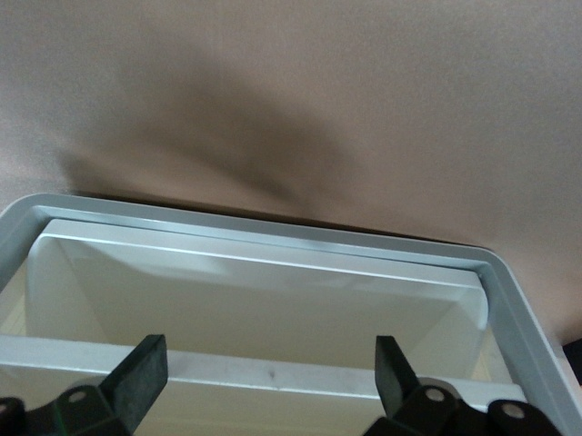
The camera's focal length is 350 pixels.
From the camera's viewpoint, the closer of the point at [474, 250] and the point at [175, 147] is the point at [175, 147].
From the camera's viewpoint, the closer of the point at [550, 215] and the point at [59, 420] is the point at [59, 420].
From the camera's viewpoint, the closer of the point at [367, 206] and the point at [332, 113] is the point at [332, 113].
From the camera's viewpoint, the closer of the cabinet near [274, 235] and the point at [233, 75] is the point at [233, 75].
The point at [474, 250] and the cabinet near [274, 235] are 12.2cm apart.
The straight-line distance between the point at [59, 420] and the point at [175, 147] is 12.5cm.
